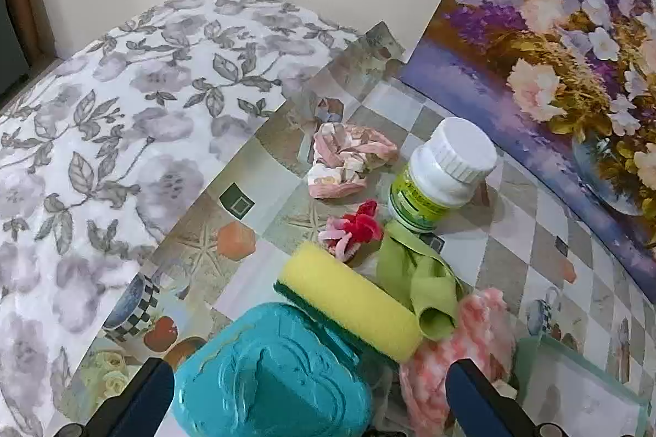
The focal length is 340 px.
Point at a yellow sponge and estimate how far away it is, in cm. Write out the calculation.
Position in the image: (319, 279)
Opposite edges: (288, 261), (420, 342)
Size in the image = √((420 − 288)² + (342 − 261)²) = 155 px
Physical size ≈ 7.5 cm
Depth = focal length × physical size ÷ size in the image = 340 × 7.5 ÷ 155 = 16.5 cm
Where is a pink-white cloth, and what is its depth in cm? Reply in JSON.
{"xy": [484, 336], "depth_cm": 20.2}
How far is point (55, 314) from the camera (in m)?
0.205
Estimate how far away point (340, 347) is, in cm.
16.2
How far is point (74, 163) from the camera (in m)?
0.251
